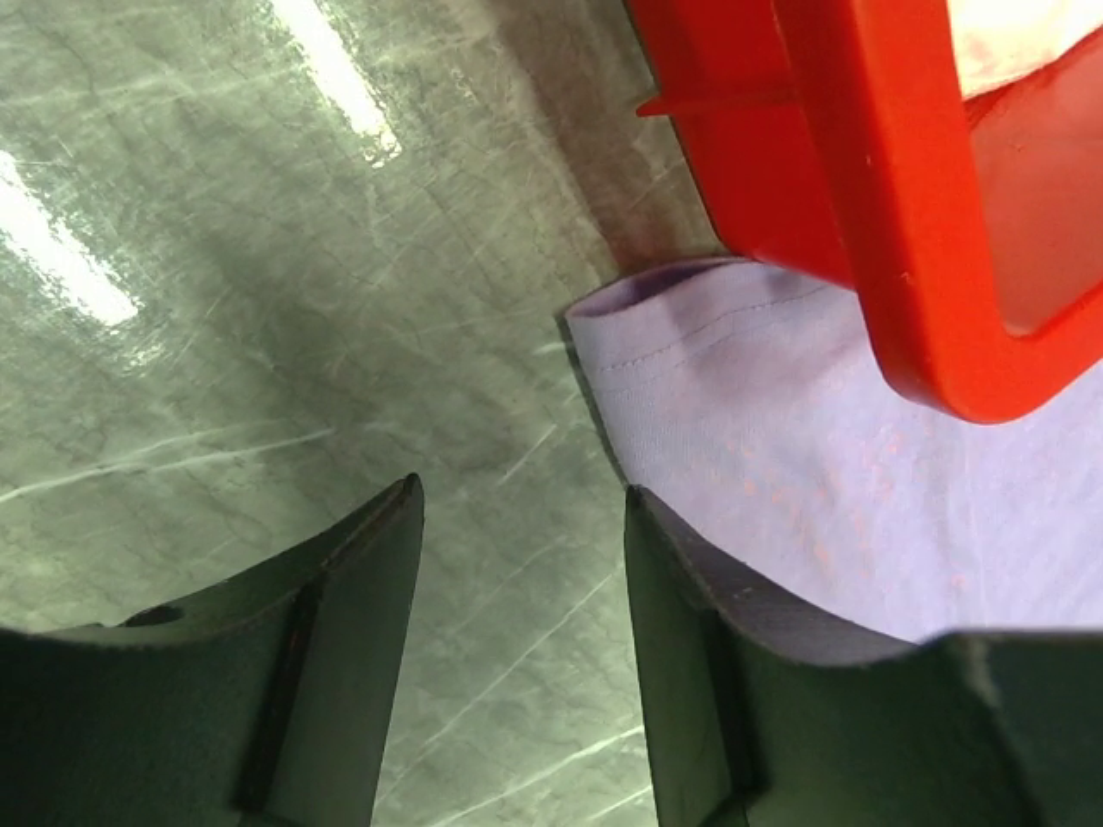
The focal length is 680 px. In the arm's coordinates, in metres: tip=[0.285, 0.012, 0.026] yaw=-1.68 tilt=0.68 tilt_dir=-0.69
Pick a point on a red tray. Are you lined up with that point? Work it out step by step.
Red tray: pixel (845, 164)
Going straight down, the gripper lands at: (497, 469)
Gap right in the image ~ 0.022 m
Gap up in the image ~ 0.069 m
Image right, in the arm's axes = (cos(yaw), sin(yaw)) = (cos(-1.68), sin(-1.68)) = (-0.109, -0.994)
Image up, in the arm's axes = (-sin(yaw), cos(yaw)) = (0.994, -0.109)
Move = gap right * image right + gap up * image up = 0.022 * (-0.109, -0.994) + 0.069 * (0.994, -0.109) = (0.066, -0.029) m
Goal = tip + move = (0.285, 0.012) + (0.066, -0.029) = (0.351, -0.017) m
Length of the move = sqrt(0.066**2 + (-0.029)**2) = 0.072 m
Lined up (within 0.02 m)? 0.072 >= 0.02, so no
